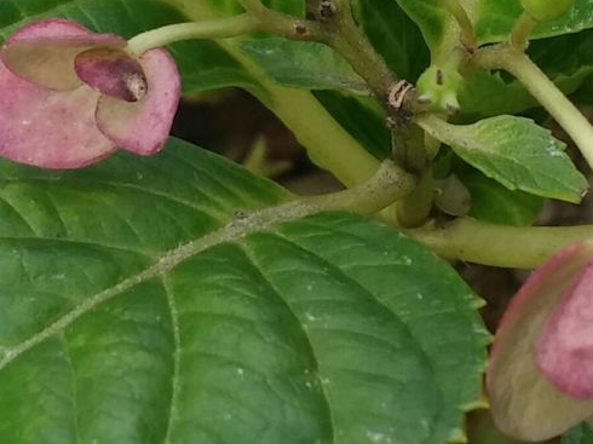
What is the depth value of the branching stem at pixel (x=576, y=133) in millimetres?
around 216 mm
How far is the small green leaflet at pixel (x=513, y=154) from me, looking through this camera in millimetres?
around 227 mm
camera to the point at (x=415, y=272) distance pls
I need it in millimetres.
around 234 mm
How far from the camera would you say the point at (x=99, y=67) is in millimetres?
around 219 mm
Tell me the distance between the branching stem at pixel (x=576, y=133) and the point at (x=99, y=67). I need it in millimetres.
around 47 mm
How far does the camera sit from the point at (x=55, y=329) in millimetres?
around 221 mm
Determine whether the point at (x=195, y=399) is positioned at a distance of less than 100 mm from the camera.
no
